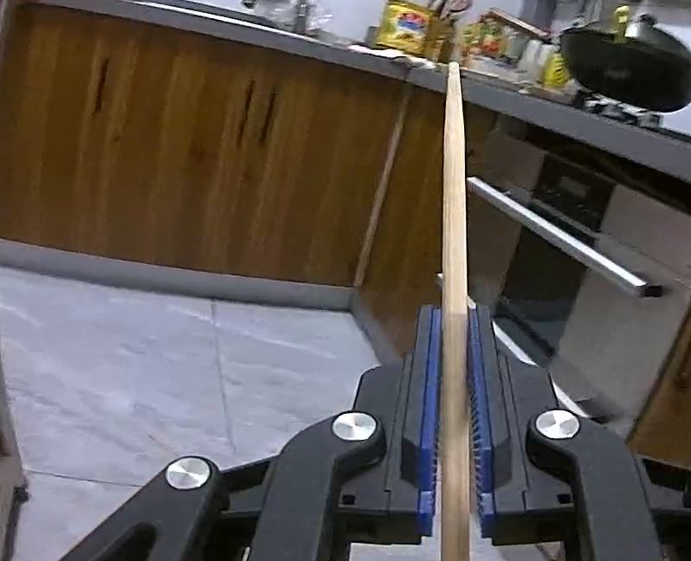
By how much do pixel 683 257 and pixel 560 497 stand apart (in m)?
0.634

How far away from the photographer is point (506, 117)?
0.978 metres

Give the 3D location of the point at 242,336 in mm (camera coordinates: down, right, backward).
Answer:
(157, -286, -1445)

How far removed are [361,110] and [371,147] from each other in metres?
0.113

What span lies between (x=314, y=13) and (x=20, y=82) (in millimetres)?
1028

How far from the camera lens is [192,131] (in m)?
1.326

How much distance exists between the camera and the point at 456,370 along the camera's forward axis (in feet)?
0.371

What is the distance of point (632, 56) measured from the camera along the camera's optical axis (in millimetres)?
861

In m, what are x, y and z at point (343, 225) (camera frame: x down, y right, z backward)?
(-0.160, -0.007, -1.562)

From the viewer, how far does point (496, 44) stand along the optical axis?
1605mm

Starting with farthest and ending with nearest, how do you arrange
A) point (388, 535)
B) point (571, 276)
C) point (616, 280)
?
point (571, 276) → point (616, 280) → point (388, 535)

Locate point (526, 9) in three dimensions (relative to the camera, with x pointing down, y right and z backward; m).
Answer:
(-0.970, 0.631, -1.649)

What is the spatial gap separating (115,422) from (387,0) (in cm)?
164.2

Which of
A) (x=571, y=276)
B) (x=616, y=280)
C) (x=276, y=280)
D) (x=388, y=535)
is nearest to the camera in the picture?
(x=388, y=535)

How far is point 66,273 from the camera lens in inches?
55.48

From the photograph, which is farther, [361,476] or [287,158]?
[287,158]

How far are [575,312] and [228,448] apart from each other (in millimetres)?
730

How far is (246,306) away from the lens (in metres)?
1.593

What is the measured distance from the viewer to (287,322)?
5.138 ft

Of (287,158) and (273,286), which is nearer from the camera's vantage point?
(287,158)

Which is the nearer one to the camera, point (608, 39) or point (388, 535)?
point (388, 535)

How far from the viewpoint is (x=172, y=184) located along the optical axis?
137.8 cm

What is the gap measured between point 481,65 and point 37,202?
140.7 cm
